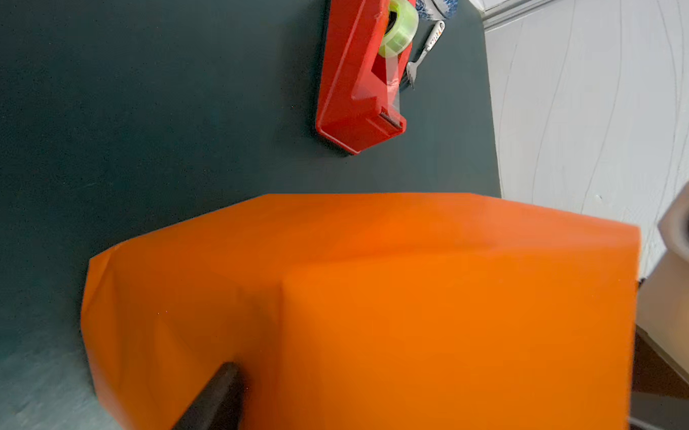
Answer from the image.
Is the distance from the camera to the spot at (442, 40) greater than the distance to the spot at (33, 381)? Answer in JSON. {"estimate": true}
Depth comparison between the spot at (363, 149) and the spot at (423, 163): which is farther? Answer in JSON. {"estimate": "spot at (423, 163)"}
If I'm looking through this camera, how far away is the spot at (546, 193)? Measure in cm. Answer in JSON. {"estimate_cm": 68.2}
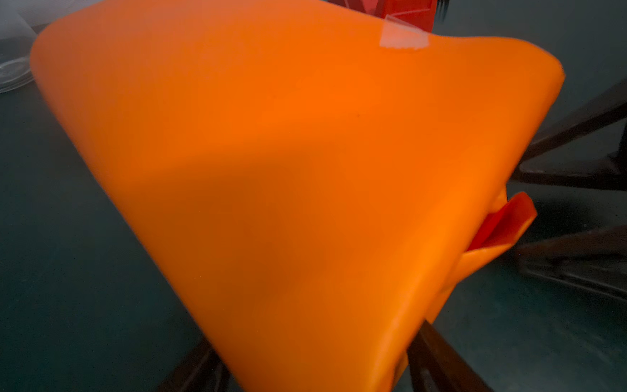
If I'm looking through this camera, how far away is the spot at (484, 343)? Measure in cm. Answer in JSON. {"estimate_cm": 11.6}
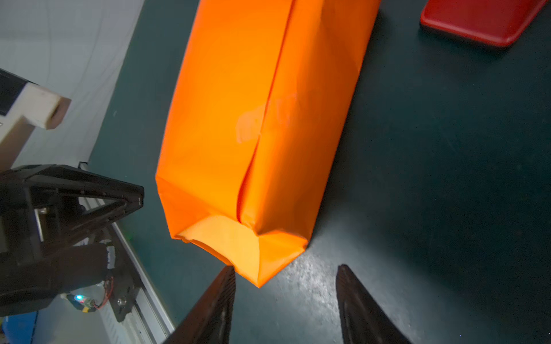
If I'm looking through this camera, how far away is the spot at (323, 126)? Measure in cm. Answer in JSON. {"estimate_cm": 14.0}
